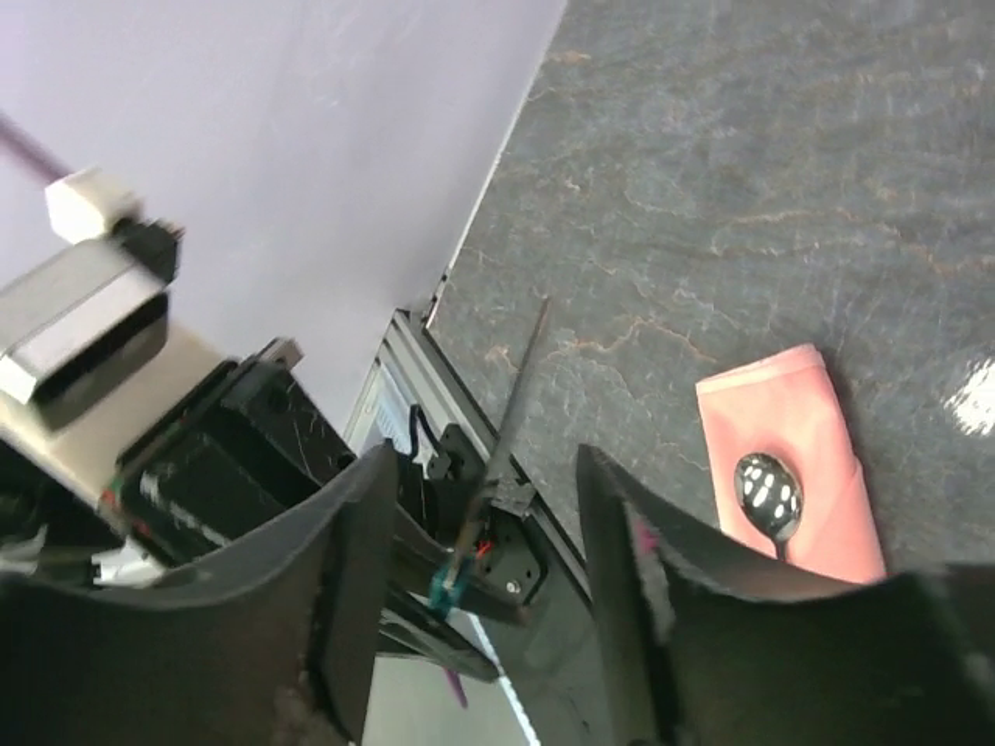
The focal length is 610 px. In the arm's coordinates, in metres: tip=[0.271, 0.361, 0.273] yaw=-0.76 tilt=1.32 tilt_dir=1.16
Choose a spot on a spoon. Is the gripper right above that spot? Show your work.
Spoon: pixel (768, 490)
Where the gripper would land: (905, 499)
Error right in the picture ≈ -0.057 m
Error up in the picture ≈ 0.008 m
Picture right, in the arm's axes = (cos(yaw), sin(yaw)) = (cos(-0.76), sin(-0.76)) = (0.725, -0.689)
Picture up, in the arm's axes = (-sin(yaw), cos(yaw)) = (0.689, 0.725)
Move = error right × picture right + error up × picture up = -0.057 × (0.725, -0.689) + 0.008 × (0.689, 0.725) = (-0.036, 0.045) m
New position = tip + move = (0.271, 0.361) + (-0.036, 0.045) = (0.235, 0.406) m
Length of the move = √((-0.036)² + 0.045²) = 0.058 m
Lined up (within 0.02 m)? 0.058 ≥ 0.02, so no
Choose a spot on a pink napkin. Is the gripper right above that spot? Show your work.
Pink napkin: pixel (775, 404)
Where the gripper would land: (905, 499)
Error right in the picture ≈ -0.050 m
Error up in the picture ≈ 0.055 m
Picture right, in the arm's axes = (cos(yaw), sin(yaw)) = (cos(-0.76), sin(-0.76)) = (0.725, -0.689)
Picture up, in the arm's axes = (-sin(yaw), cos(yaw)) = (0.689, 0.725)
Move = error right × picture right + error up × picture up = -0.050 × (0.725, -0.689) + 0.055 × (0.689, 0.725) = (0.002, 0.074) m
New position = tip + move = (0.271, 0.361) + (0.002, 0.074) = (0.273, 0.435) m
Length of the move = √(0.002² + 0.074²) = 0.074 m
Lined up (within 0.02 m)? 0.074 ≥ 0.02, so no
